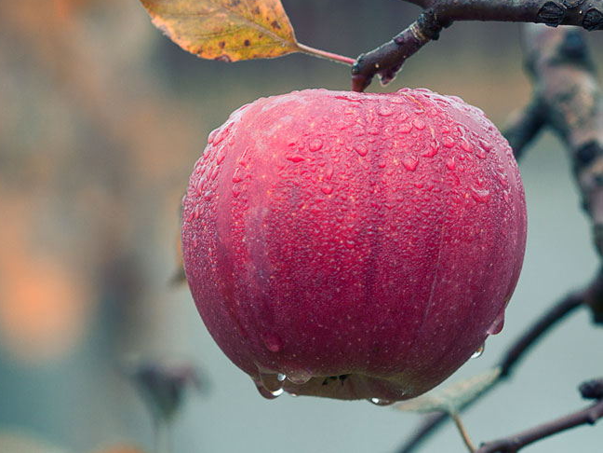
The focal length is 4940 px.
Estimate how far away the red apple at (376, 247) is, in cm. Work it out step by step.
Endpoints: (180, 247), (526, 247)
Physical size ≈ 7.4 cm
Size in the image = 526 - 180 = 346 px
Distance = focal length * physical size / size in the image = 4940 * 7.4 / 346 = 105.7 cm
